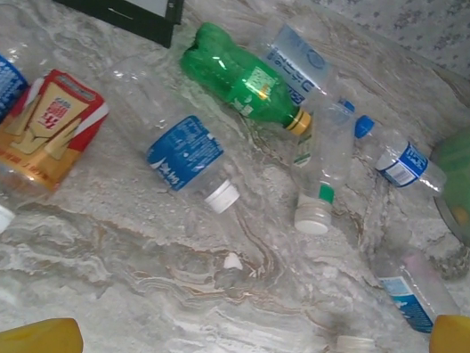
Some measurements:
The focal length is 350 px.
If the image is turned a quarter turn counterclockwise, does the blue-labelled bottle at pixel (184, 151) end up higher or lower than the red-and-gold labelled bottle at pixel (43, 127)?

higher

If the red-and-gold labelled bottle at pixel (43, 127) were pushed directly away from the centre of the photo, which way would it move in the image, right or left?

left

